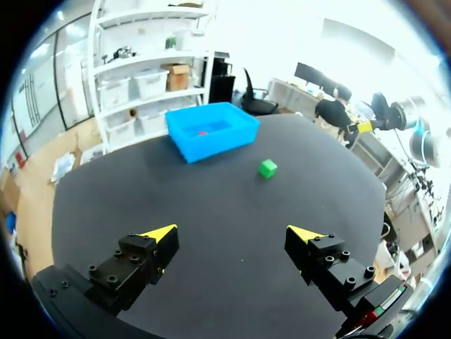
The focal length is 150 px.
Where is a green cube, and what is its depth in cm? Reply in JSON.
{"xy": [268, 169], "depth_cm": 34.0}
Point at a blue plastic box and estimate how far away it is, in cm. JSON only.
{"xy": [223, 131], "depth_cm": 34.4}
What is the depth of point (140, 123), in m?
1.24
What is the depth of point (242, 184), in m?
0.33
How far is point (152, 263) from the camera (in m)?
0.06
